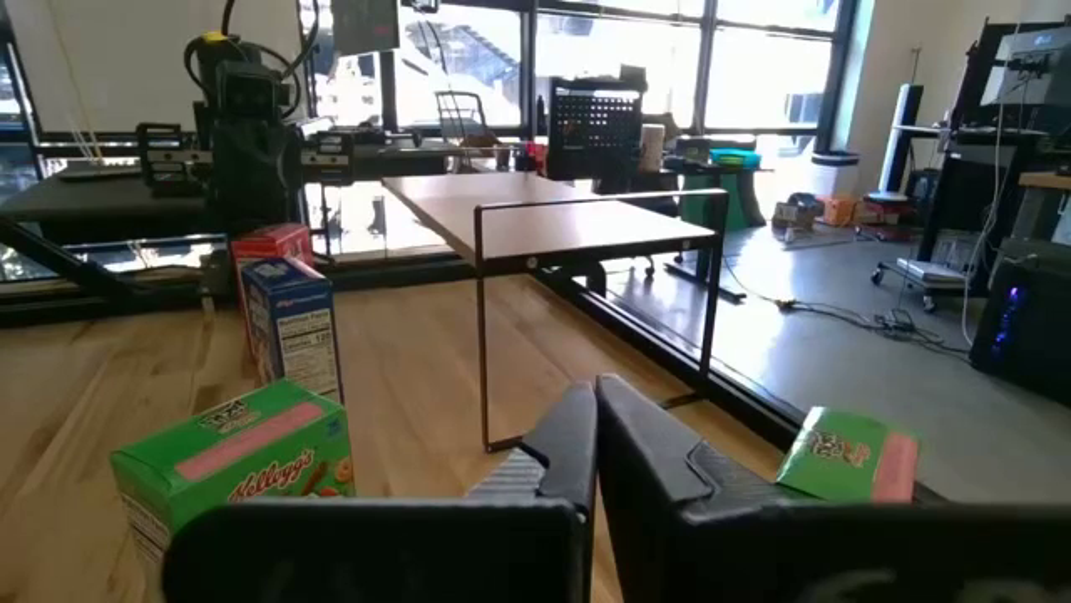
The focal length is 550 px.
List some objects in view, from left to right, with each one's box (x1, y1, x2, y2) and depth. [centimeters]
1. green cereal box: [110, 380, 353, 580]; 20.8 cm
2. blue box: [241, 258, 343, 404]; 37.2 cm
3. small wooden table: [383, 173, 728, 452]; 45.2 cm
4. black office chair: [547, 77, 678, 218]; 248.0 cm
5. orange box: [818, 196, 860, 226]; 473.4 cm
6. black computer tower: [971, 260, 1071, 404]; 227.7 cm

